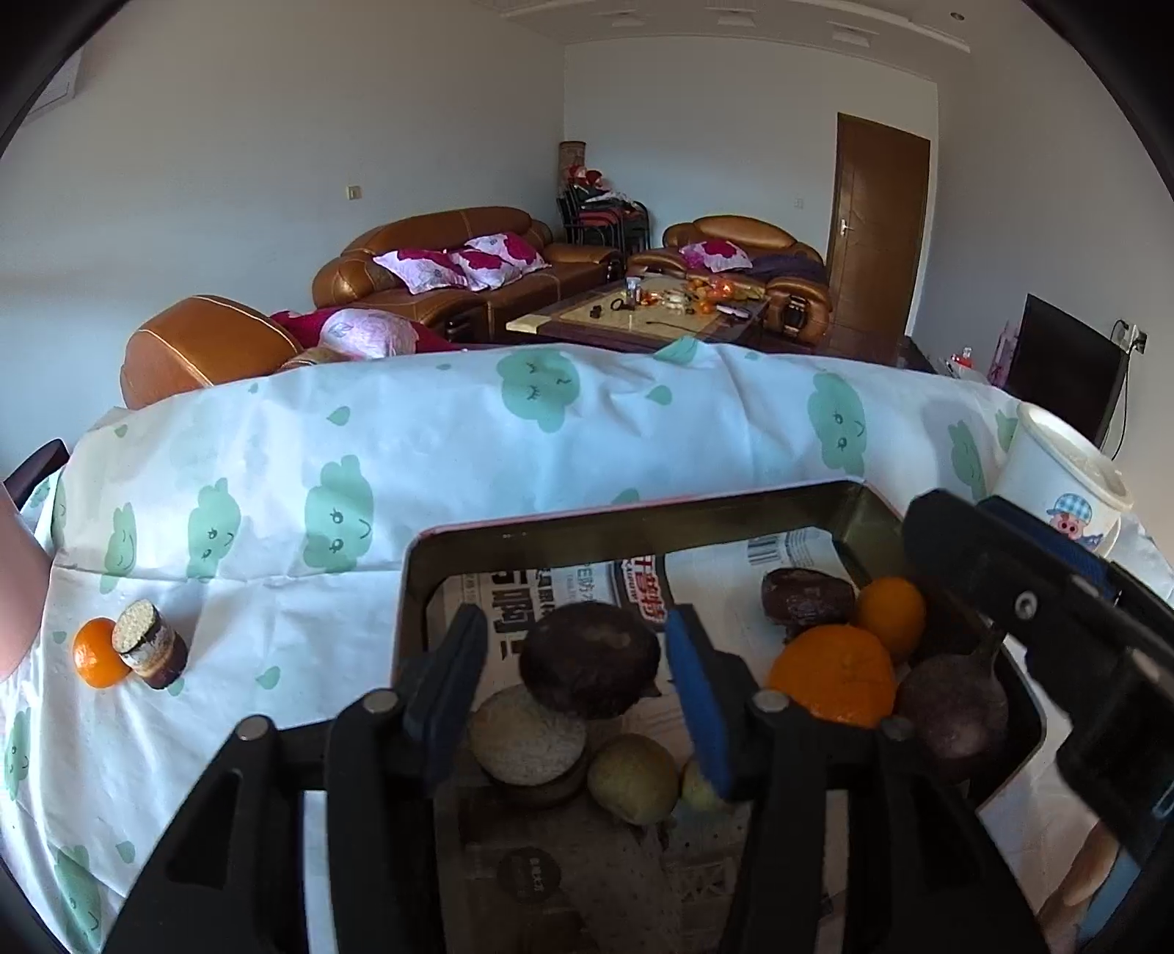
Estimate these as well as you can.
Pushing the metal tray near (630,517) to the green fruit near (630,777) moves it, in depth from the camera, closer
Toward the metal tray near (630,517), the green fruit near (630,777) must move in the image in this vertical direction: up.
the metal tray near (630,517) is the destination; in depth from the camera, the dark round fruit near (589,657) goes farther
